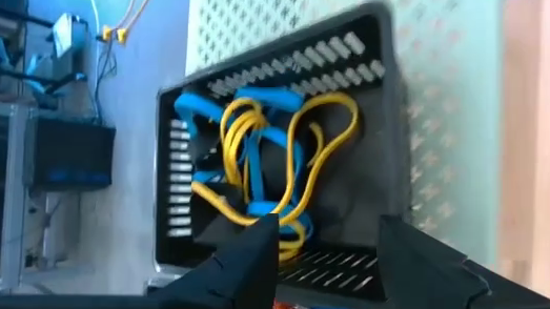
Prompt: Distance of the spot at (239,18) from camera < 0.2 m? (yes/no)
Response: No

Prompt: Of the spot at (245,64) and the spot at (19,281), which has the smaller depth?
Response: spot at (245,64)

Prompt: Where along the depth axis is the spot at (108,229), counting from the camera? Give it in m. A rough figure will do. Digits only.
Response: 2.5

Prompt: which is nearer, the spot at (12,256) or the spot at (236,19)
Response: spot at (236,19)

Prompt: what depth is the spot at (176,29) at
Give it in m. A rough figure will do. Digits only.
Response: 2.1

